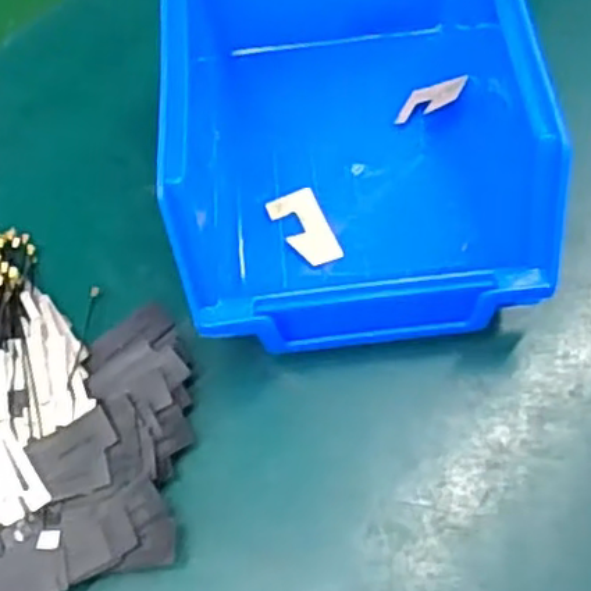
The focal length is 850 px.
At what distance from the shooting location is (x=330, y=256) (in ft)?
0.939

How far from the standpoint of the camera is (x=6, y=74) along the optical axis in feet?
1.110

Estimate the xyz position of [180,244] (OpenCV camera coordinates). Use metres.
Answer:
(-0.031, -0.014, 0.232)

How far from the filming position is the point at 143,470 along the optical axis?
257 millimetres

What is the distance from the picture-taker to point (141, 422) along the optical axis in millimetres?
264

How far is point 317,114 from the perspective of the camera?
0.316 metres

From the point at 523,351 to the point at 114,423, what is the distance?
0.131 metres

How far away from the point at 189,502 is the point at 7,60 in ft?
0.636

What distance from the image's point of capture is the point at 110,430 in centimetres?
26.3

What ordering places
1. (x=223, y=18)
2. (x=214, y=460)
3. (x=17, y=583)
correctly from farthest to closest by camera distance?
1. (x=223, y=18)
2. (x=214, y=460)
3. (x=17, y=583)

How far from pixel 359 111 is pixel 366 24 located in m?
0.036

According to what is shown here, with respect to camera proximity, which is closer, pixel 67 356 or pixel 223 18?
pixel 67 356

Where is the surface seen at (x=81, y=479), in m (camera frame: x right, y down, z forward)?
(-0.063, 0.054, 0.256)

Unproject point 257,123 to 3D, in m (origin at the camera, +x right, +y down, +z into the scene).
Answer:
(-0.014, -0.064, 0.315)

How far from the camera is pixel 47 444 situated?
26.1 cm

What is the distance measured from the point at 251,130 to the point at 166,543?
14.8 centimetres

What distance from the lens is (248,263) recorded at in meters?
0.287

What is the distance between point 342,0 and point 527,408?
0.531 feet

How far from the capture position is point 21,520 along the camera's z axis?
250 mm

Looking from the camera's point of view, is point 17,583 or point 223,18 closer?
point 17,583

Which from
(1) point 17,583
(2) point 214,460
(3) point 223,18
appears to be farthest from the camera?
(3) point 223,18

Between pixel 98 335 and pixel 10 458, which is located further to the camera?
pixel 98 335
